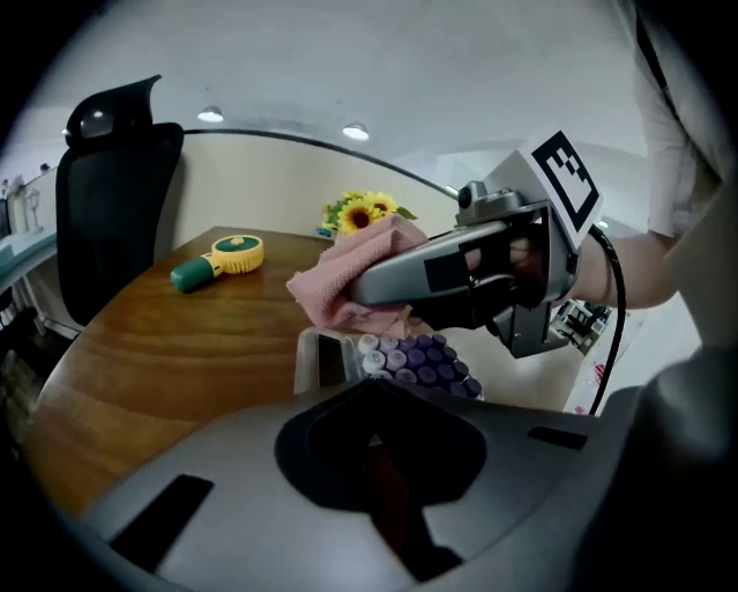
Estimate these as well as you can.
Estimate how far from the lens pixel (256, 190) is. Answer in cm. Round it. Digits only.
39

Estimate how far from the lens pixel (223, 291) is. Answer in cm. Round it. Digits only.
19

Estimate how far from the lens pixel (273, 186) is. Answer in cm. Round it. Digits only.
40

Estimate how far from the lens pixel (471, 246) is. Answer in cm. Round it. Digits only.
9

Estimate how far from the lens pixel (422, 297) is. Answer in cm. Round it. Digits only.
10

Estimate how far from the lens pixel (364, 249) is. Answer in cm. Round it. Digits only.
11

